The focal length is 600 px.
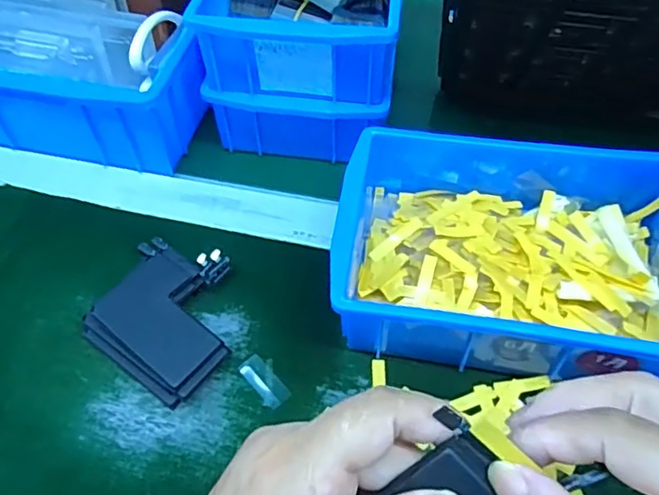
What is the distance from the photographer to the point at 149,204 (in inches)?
16.66

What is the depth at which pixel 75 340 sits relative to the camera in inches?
14.20

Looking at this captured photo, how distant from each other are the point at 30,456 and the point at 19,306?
99 millimetres

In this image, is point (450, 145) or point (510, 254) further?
point (450, 145)

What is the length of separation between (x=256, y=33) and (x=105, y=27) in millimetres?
146

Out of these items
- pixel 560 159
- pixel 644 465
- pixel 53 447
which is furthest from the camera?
pixel 560 159

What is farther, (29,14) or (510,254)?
(29,14)

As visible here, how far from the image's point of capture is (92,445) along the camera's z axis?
32.5cm

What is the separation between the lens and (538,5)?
0.309 meters

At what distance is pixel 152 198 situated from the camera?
1.398 ft

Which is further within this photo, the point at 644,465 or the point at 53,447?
the point at 53,447

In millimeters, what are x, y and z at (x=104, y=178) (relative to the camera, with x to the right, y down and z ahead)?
(-169, -52, 439)

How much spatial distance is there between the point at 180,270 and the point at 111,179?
118mm

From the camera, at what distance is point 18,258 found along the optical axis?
39.9cm

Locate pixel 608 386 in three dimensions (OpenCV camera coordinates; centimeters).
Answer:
(9.4, 4.7, 20.7)

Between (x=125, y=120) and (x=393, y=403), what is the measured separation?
0.294 metres

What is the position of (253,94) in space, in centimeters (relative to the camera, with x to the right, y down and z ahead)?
(-5.3, -10.6, 40.2)

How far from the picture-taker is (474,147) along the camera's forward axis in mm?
392

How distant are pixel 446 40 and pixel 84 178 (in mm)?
284

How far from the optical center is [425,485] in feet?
0.656

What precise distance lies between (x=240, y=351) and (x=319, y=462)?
0.183 meters

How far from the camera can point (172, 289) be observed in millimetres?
360

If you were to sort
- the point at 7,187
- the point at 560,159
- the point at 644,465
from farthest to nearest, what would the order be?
1. the point at 7,187
2. the point at 560,159
3. the point at 644,465
